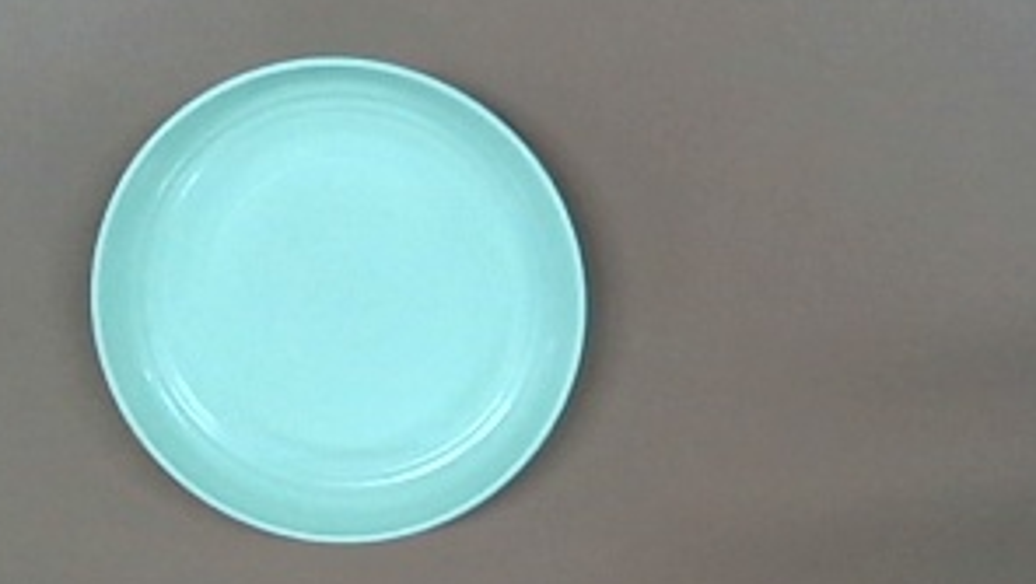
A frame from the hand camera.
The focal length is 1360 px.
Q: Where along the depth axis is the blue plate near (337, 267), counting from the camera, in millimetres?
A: About 558 millimetres.
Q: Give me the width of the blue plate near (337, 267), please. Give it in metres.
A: Around 0.197 metres, I'd say.
